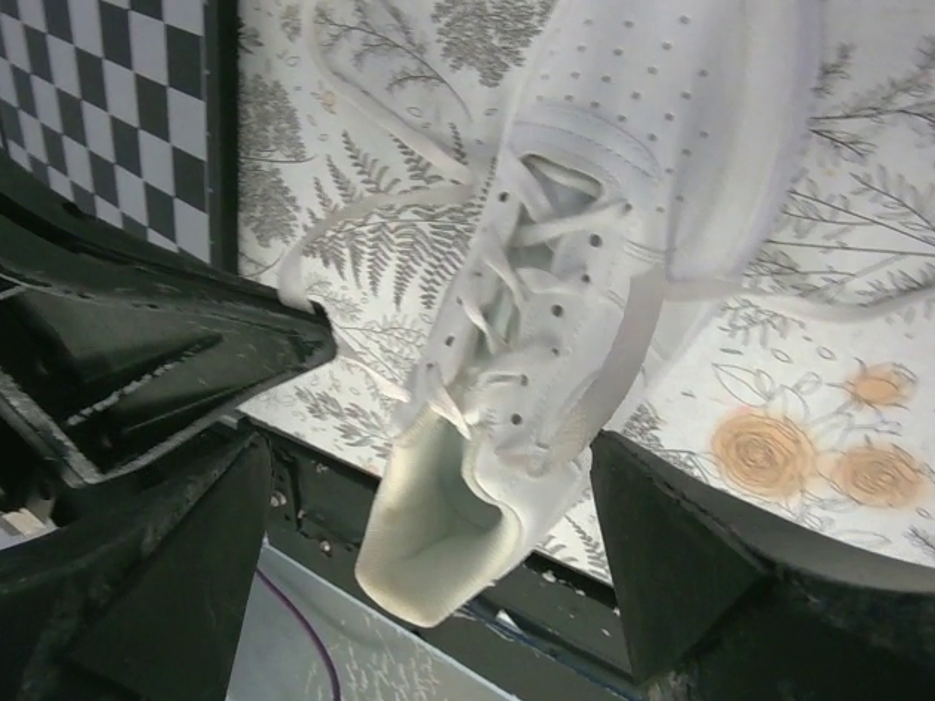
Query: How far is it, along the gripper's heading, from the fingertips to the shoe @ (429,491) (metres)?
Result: Roughly 0.053 metres.
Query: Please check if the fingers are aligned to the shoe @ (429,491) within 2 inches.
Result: no
